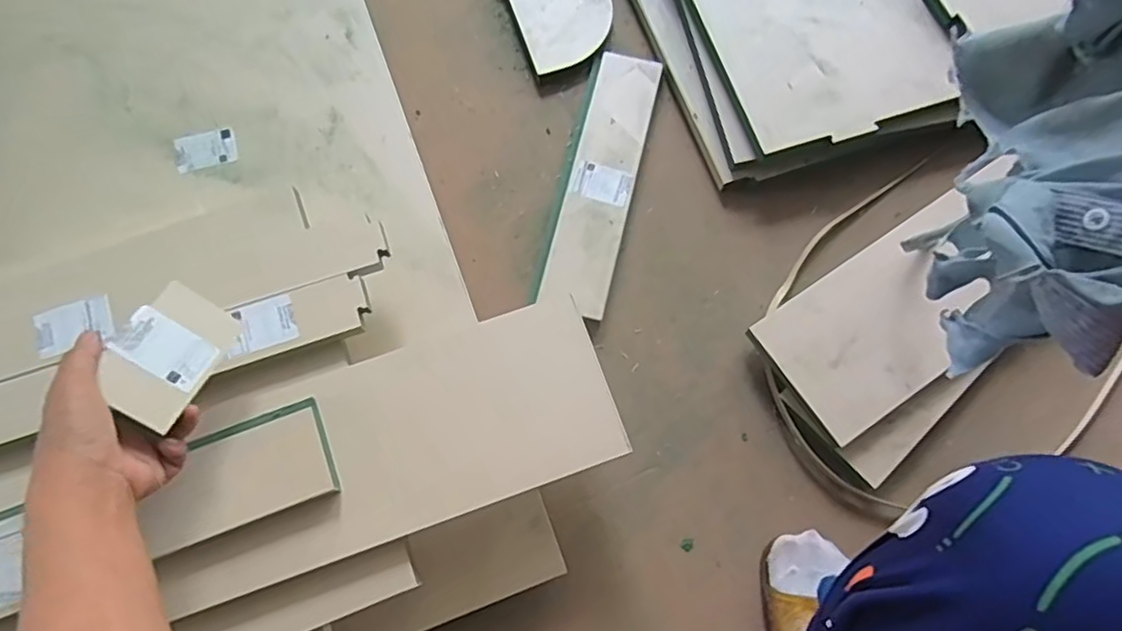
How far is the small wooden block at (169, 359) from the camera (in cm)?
45.2
